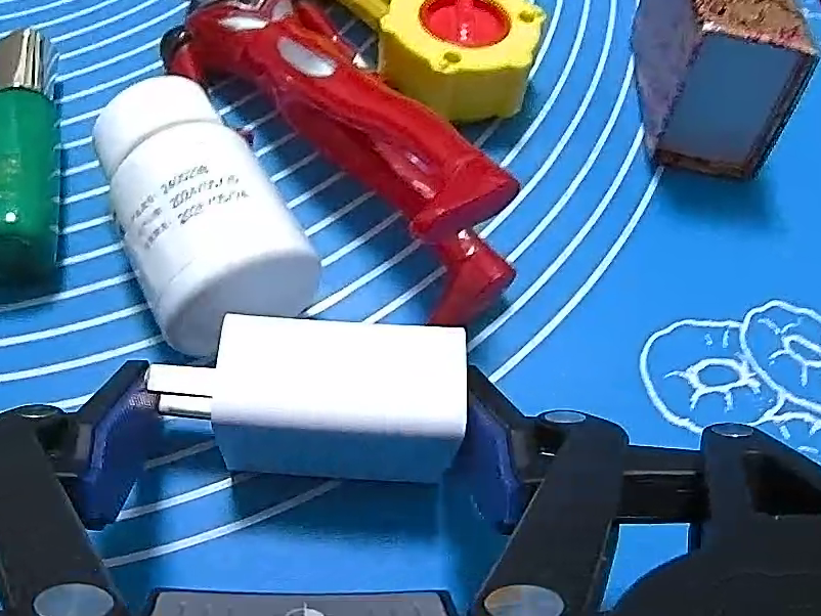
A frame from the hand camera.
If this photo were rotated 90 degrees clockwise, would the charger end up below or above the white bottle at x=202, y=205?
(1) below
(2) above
1
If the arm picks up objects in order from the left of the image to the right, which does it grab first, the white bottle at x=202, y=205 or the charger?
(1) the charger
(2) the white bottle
2
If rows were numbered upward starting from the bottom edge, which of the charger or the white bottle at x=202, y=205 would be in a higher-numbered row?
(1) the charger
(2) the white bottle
2
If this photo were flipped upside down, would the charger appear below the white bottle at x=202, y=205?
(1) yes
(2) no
2
